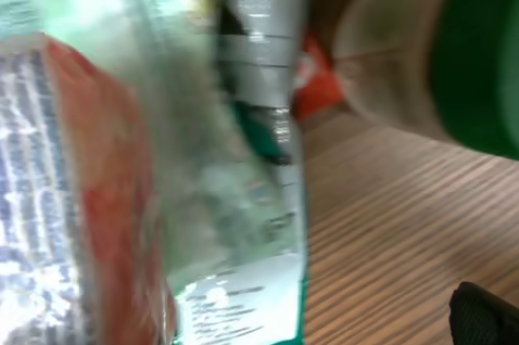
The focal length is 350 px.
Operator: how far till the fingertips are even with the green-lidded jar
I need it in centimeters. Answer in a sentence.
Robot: In the gripper's forward direction, the gap from the tips to the green-lidded jar measures 2.1 cm.
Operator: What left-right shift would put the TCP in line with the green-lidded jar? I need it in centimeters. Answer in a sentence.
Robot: The horizontal offset in the image from the tool tip to the green-lidded jar is 5.3 cm to the right.
